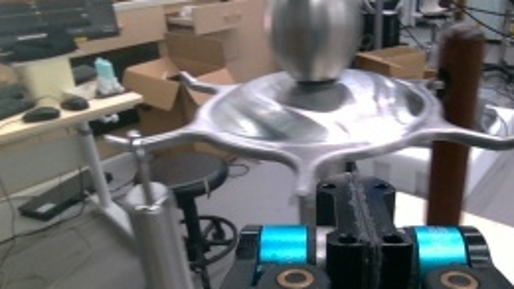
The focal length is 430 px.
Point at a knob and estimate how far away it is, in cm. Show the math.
Position in the image: (315, 20)
Opposite edges: (265, 23), (360, 23)
Apparent span = 360 - 265 = 95 px
Actual span ~ 3.1 cm
Distance from the camera = focal length * actual span / apparent span = 430 * 3.1 / 95 = 14.0 cm
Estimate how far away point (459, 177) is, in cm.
18.5
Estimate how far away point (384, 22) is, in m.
3.792
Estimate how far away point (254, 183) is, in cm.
224.9
